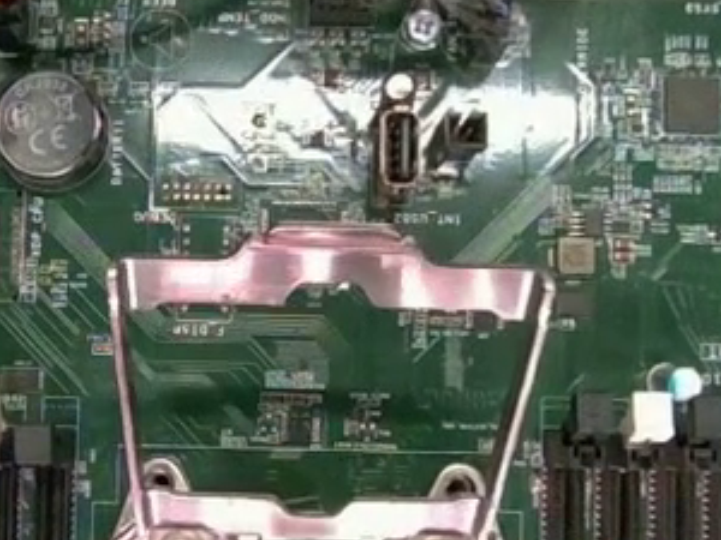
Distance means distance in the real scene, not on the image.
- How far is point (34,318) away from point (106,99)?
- ~4.4 cm.
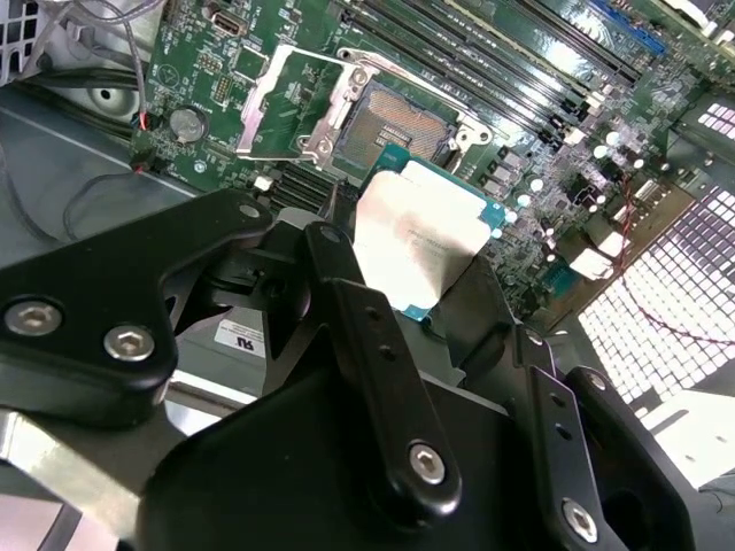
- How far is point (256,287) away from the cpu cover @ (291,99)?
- ~19.1 cm.
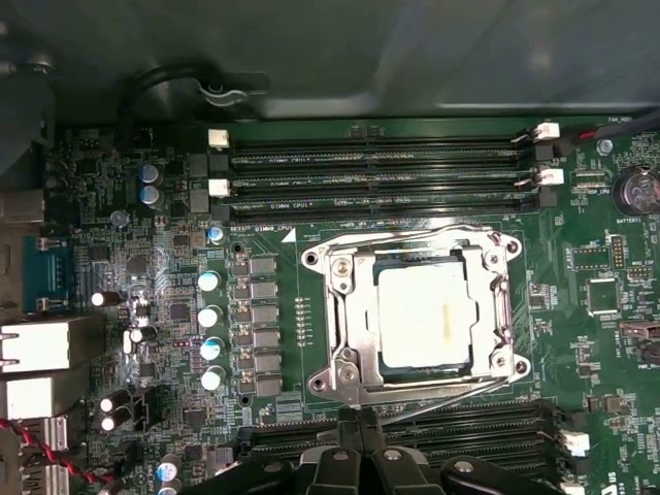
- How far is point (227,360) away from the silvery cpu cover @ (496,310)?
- ~12.1 cm.
